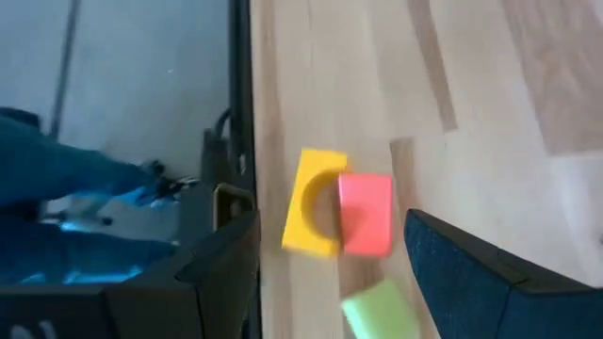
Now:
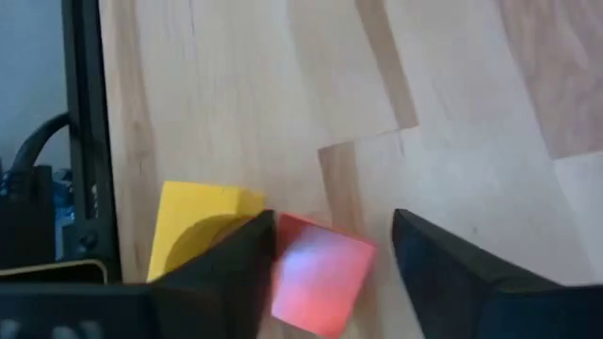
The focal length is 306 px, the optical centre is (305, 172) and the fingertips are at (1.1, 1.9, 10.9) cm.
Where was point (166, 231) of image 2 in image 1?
[301, 177]
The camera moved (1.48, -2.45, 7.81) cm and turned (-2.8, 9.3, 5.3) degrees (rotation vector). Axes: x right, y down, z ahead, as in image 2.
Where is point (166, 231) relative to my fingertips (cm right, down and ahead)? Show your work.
Match in image 1: (301, 177)
Lens distortion: small
Without the rotation = (301, 177) rotated by (2.8, -9.3, -5.3) degrees = (251, 165)
Parallax in x = 251 − 166 = 85 px
Pixels from centre = 251 − 305 = -54 px
Depth = (focal length × move right − pixels from centre × move ahead) / parallax = (306 × 1.48 − (-54) × 7.81) / 85 = (452.88 − (-421.74)) / 85 = 874.62 / 85 = 10.3 cm
Right of the camera = (x − centre x) × depth / focal length = (166 − 305) × 10.3 / 306 = -4.7 cm
Down from the camera = (y − centre y) × depth / focal length = (231 − 172) × 10.3 / 306 = 2.0 cm
From the fingertips = (right, down, depth) − fingertips = (-4.7, 2.0, 10.3) − (1.1, 1.9, 10.9) = (-5.8, 0.1, -0.6) cm
Is that point where the fingertips would close? no
